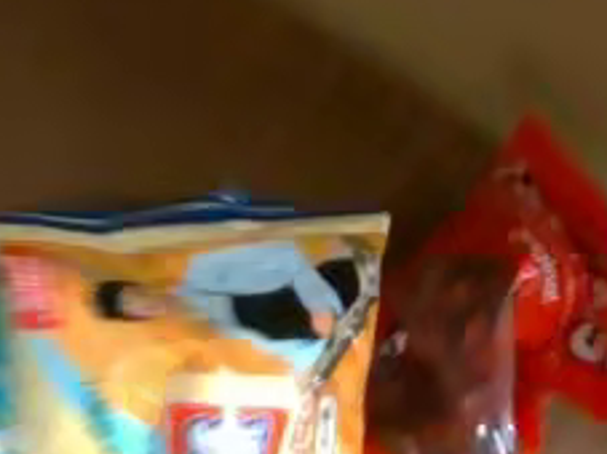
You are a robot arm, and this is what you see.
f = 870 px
depth reading for pixel [70, 97] = 0.343 m
far object the red packet near [504, 361] vs pixel [196, 177] = pixel [196, 177]
distance the red packet near [504, 361] to pixel [196, 177] = 0.134 m
range to pixel [102, 236] = 0.227 m
depth at pixel [92, 209] = 0.327 m
sensor-to-pixel [161, 343] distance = 0.221 m
measured depth of pixel [415, 327] = 0.286 m
camera range to pixel [536, 137] = 0.335 m
